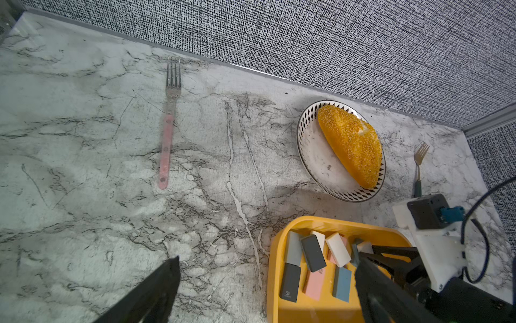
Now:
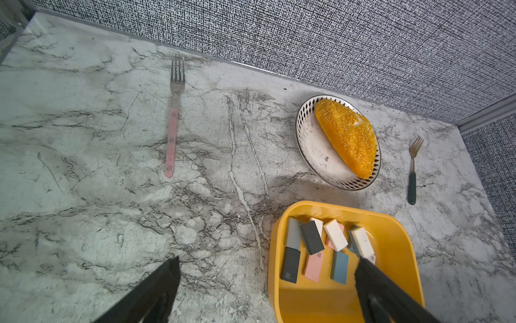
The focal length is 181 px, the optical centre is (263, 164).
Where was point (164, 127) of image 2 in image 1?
[158, 134]
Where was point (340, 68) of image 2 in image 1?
[344, 72]
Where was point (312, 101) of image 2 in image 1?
[314, 107]
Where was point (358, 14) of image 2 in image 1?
[364, 16]
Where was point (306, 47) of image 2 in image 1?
[309, 50]
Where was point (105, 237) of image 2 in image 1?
[93, 255]
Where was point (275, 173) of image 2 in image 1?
[275, 183]
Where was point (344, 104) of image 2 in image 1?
[348, 110]
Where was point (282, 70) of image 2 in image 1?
[283, 73]
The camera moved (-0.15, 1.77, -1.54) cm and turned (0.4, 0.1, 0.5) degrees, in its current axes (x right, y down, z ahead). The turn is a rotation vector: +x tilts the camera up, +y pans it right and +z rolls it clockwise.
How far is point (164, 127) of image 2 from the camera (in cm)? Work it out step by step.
In image 1: (158, 134)
Lens distortion: small
Without the rotation = (158, 134) rotated by (-0.4, -0.1, -0.5) degrees = (157, 136)
Disparity in y = 136 - 127 = 9 px, too small to triangulate
Depth by eye ≈ 29.9 cm
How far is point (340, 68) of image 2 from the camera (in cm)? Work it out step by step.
In image 1: (344, 72)
Lens distortion: small, but non-square pixels can throw off triangulation
Depth by eye ≈ 44.5 cm
